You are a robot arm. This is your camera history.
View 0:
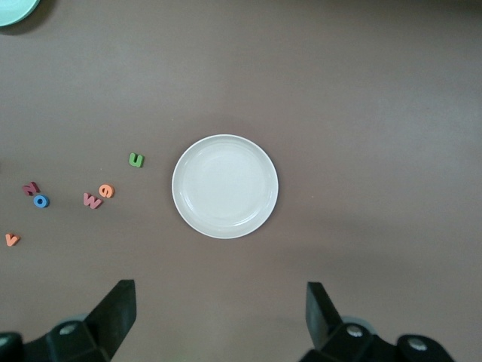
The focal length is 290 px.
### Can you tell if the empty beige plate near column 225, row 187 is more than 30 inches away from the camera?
no

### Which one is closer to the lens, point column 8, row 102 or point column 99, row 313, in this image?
point column 99, row 313

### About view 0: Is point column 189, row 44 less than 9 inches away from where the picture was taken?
no

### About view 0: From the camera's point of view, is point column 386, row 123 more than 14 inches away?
yes

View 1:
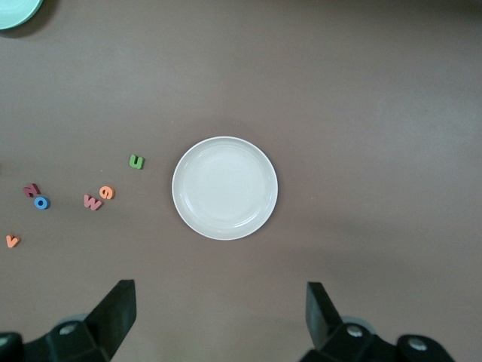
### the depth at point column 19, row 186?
about 22.7 inches

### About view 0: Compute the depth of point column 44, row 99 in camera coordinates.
about 21.5 inches

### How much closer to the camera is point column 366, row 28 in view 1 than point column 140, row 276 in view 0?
3.2 inches

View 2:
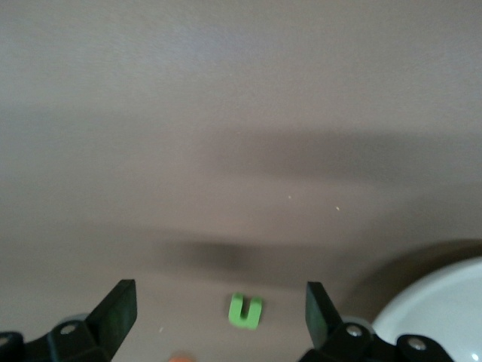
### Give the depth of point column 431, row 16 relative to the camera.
about 6.5 inches

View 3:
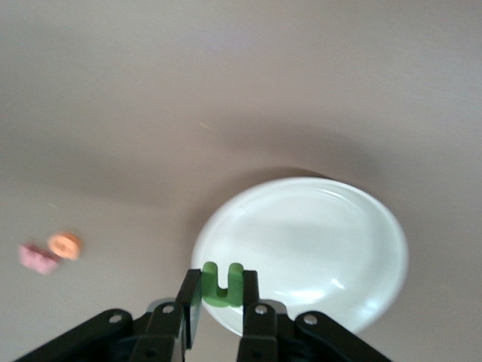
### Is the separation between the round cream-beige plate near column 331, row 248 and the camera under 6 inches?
no

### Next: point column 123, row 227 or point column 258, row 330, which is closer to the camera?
point column 258, row 330

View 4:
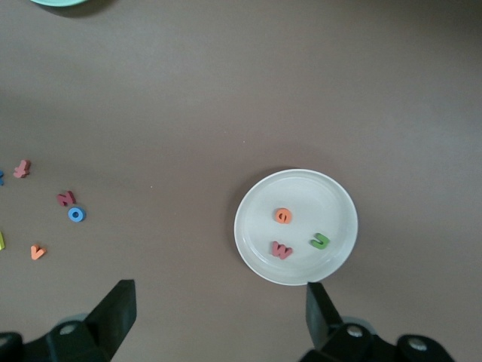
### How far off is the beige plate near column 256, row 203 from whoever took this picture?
about 18.9 inches

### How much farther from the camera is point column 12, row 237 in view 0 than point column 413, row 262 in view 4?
3.2 inches

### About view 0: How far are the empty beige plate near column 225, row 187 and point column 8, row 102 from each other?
about 17.4 inches

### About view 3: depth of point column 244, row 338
about 3.7 inches

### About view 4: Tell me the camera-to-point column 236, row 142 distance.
about 18.4 inches

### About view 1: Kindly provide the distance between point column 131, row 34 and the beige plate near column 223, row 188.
about 13.0 inches

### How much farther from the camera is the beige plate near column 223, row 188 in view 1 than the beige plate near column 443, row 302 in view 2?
14.5 inches

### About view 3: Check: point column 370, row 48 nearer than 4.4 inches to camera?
no

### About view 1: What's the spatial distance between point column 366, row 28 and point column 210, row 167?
about 15.0 inches

